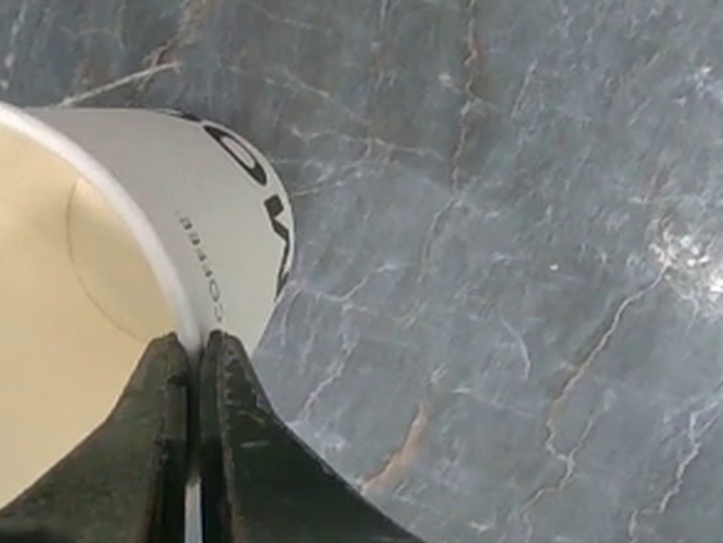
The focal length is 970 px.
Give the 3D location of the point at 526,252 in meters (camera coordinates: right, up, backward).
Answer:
(0.041, 0.005, -0.255)

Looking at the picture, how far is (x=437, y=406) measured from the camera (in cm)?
27.6

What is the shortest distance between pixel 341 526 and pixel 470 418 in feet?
0.651

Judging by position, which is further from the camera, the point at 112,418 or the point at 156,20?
the point at 156,20

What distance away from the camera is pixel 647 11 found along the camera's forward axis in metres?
0.229

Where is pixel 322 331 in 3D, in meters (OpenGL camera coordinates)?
(-0.012, -0.017, -0.274)

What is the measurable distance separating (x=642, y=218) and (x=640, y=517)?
85 millimetres

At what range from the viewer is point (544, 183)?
24.8 cm

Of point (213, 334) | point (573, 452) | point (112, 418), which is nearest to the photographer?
point (112, 418)

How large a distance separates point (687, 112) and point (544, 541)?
0.126m

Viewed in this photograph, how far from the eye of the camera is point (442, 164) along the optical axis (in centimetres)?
25.0

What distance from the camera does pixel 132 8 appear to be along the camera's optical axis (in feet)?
0.811

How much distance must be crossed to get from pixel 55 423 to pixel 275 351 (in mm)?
87

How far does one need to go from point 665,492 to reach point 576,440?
2.7 cm

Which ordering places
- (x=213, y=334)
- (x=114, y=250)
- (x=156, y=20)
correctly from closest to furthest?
1. (x=213, y=334)
2. (x=114, y=250)
3. (x=156, y=20)

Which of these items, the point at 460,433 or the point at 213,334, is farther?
the point at 460,433

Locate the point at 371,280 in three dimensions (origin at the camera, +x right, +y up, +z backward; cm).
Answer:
(0.2, -0.2, -26.5)

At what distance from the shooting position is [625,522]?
0.279 metres

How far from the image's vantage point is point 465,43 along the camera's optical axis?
23.8cm

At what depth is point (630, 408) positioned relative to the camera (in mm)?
266

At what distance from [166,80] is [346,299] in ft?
0.253

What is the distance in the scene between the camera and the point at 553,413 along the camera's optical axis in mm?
271

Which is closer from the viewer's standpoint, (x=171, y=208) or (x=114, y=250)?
(x=171, y=208)
